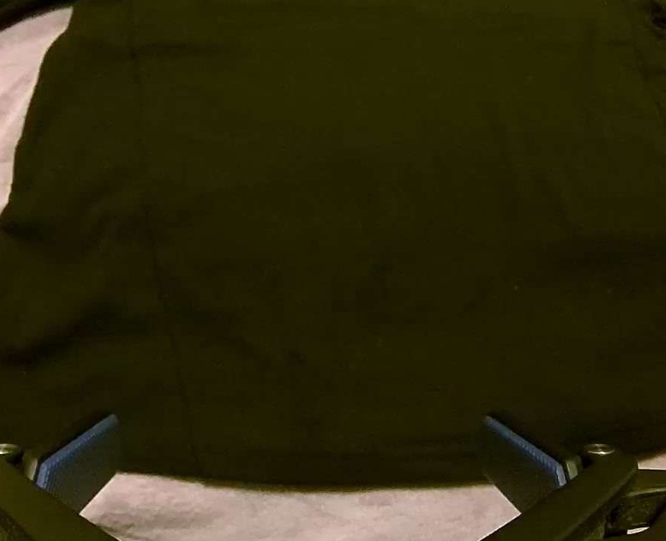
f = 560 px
**Question:** What is the depth value of the spot at (163,225) (centimetres)? A rough figure will do. Reply in plain English.
**Answer:** The depth of the spot at (163,225) is 24 centimeters.

**Question:** What is the depth value of the spot at (249,417) (centimetres)? A rough figure will do. Reply in plain English.
**Answer:** The depth of the spot at (249,417) is 22 centimeters.

**Question:** What is the depth value of the spot at (110,132) (centimetres)? A rough figure will do. Reply in plain English.
**Answer:** The depth of the spot at (110,132) is 27 centimeters.

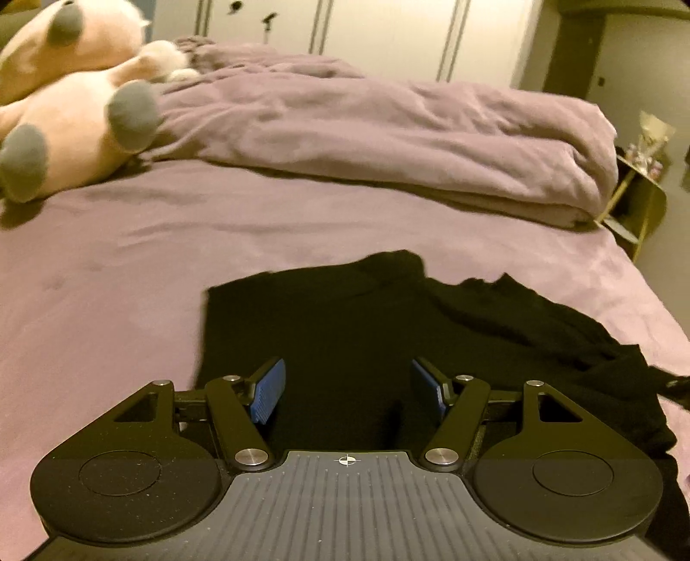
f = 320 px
**Question:** What is the depth value of the spot at (394,234) (centimetres)? A rough figure will do. Reply in plain English.
**Answer:** The depth of the spot at (394,234) is 38 centimeters.

**Question:** What is the depth value of the spot at (305,232) (centimetres)? A rough figure will do. Reply in plain English.
**Answer:** The depth of the spot at (305,232) is 35 centimeters.

**Question:** What is the depth value of the spot at (338,48) (centimetres)? A rough figure will do. Reply in plain English.
**Answer:** The depth of the spot at (338,48) is 156 centimeters.

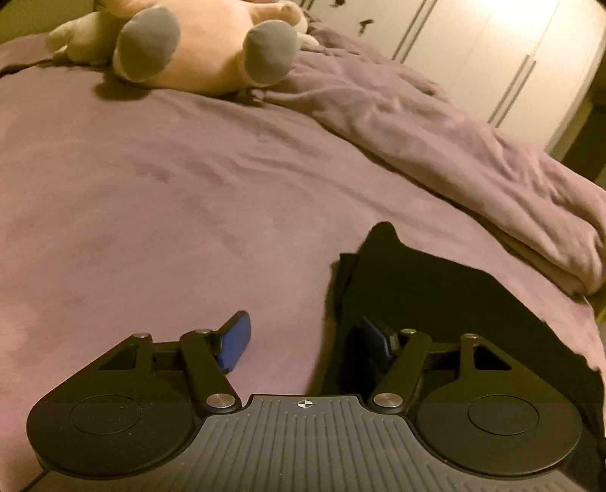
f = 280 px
**Question:** What is the depth value of the spot at (294,197) (centimetres)? A rough figure will do. Reply in plain English.
**Answer:** The depth of the spot at (294,197) is 26 centimeters.

**Question:** What is the depth value of the spot at (180,117) (centimetres)? A rough figure will do. Reply in plain English.
**Answer:** The depth of the spot at (180,117) is 31 centimeters.

**Question:** What is the depth value of the spot at (484,95) (centimetres)? A rough figure will do. Reply in plain English.
**Answer:** The depth of the spot at (484,95) is 142 centimeters.

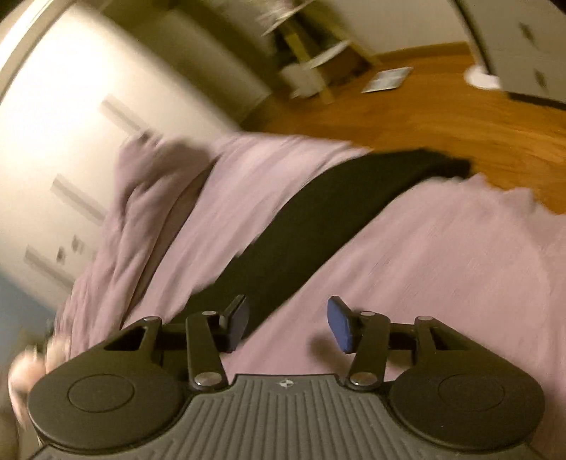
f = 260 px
**Question:** What is the depth value of the spot at (278,53) (centimetres)? A rough figure will do. Reply in plain English.
**Answer:** The depth of the spot at (278,53) is 174 centimeters.

**Question:** What is the depth value of the spot at (369,90) (centimetres)? A rough figure will do. Reply in plain English.
**Answer:** The depth of the spot at (369,90) is 139 centimeters.

**Question:** What is the depth value of the spot at (150,91) (centimetres)? A rough figure will do. Reply in plain English.
**Answer:** The depth of the spot at (150,91) is 166 centimeters.

